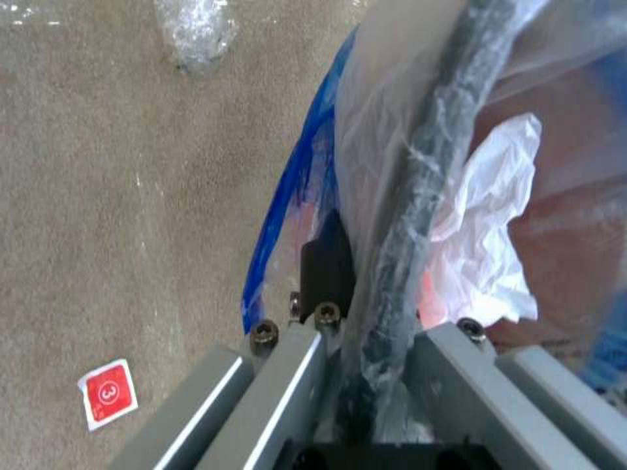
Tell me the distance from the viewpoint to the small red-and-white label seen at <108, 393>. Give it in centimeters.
The depth is 36.1 centimeters.
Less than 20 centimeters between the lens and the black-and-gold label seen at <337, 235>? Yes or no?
I can't answer that: there isn't a black-and-gold label in the photo.
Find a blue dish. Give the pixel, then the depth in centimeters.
There isn't a blue dish in this view.
